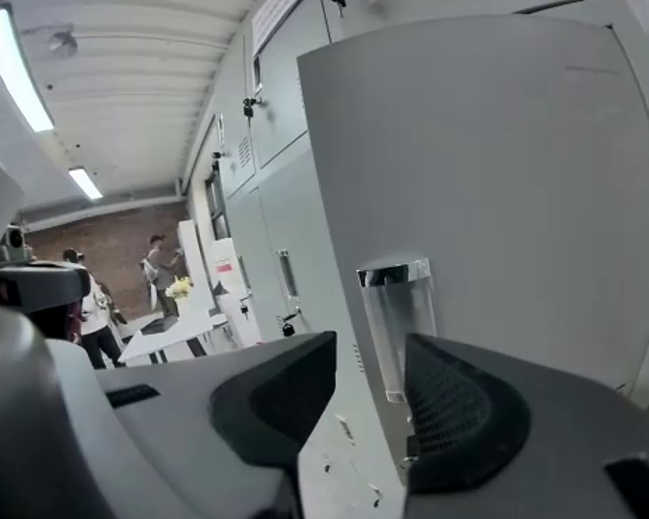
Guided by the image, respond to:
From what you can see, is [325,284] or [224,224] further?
[224,224]

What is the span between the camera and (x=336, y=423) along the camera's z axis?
0.544 meters

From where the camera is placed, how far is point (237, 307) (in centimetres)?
192.2

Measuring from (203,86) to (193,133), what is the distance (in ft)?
3.162

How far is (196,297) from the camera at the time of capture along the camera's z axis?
3.840 metres

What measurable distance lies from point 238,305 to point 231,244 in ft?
1.823

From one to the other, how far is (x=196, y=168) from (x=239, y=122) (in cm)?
351.6

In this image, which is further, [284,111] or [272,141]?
[272,141]

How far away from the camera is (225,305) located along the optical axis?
1.929 meters

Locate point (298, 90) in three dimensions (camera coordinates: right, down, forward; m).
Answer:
(-0.054, -0.271, 0.285)

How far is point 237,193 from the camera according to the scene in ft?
1.913

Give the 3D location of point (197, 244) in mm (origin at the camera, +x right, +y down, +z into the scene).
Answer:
(-2411, -239, 3884)

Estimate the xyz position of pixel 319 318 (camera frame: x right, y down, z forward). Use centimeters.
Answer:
(-1.1, 11.1, 40.4)

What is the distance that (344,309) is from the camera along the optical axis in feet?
1.105

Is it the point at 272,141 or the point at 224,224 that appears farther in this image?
the point at 224,224

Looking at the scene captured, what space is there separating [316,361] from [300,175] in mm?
303

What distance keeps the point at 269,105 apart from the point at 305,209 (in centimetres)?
23.7

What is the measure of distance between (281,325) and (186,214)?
491.9 cm

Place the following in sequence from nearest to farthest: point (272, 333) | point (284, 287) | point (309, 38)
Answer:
point (309, 38)
point (284, 287)
point (272, 333)

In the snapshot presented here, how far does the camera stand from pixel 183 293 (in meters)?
1.652

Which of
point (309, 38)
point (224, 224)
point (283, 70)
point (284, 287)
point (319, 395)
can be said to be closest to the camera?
point (319, 395)

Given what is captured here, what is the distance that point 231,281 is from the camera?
1.963 metres

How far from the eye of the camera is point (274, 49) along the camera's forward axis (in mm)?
308
